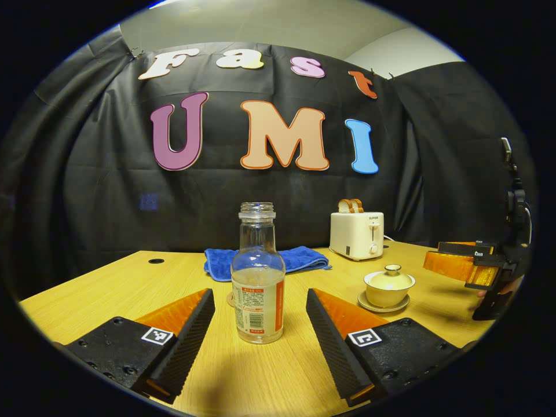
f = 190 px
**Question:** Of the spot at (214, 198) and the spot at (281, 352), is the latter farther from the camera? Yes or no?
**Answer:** no

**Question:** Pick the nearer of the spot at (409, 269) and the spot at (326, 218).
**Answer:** the spot at (409, 269)

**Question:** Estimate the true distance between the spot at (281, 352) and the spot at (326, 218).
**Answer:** about 21.2 inches

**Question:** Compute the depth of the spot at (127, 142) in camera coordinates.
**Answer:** about 20.1 inches

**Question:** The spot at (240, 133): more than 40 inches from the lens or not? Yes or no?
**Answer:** no

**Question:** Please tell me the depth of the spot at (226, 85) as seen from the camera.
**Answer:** about 22.4 inches

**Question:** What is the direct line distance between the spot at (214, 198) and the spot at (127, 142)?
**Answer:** about 18.5 inches

